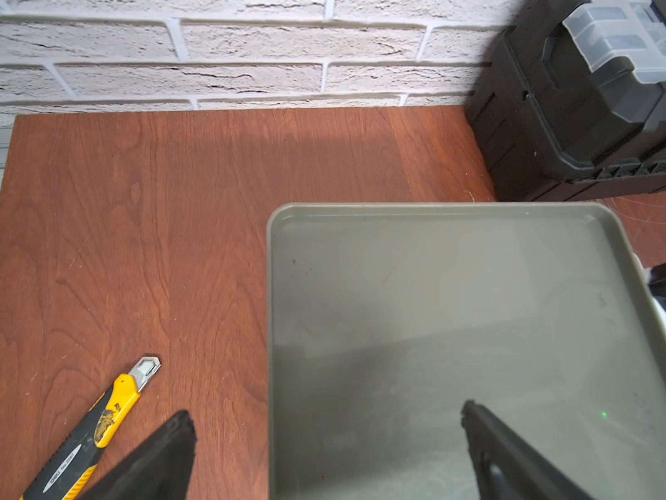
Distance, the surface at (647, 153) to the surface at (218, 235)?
Roughly 20.4 in.

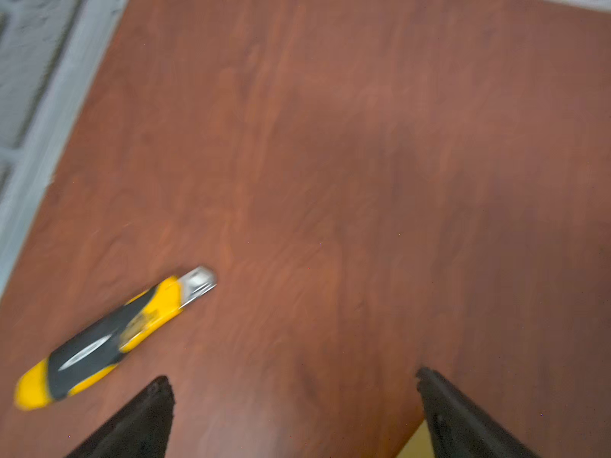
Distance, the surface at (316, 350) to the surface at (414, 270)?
Roughly 3.9 in.

